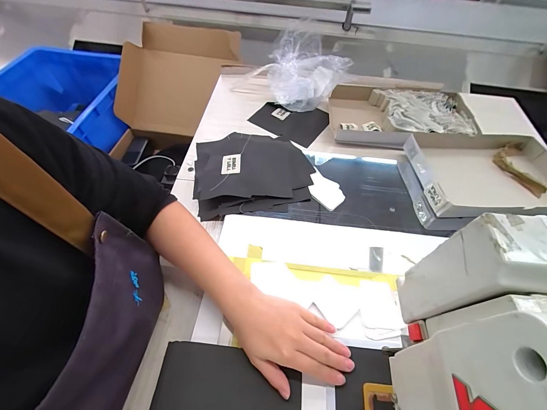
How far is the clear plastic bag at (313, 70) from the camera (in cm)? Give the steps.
Endpoints: (320, 39), (274, 99)
Actual size ≈ 19.2 cm
Size in pixels = √((320 − 274)² + (99 − 39)²) = 76 px
Focal length ≈ 250 px
Distance = focal length × actual size ÷ size in pixels = 250 × 19.2 ÷ 76 = 63.2 cm
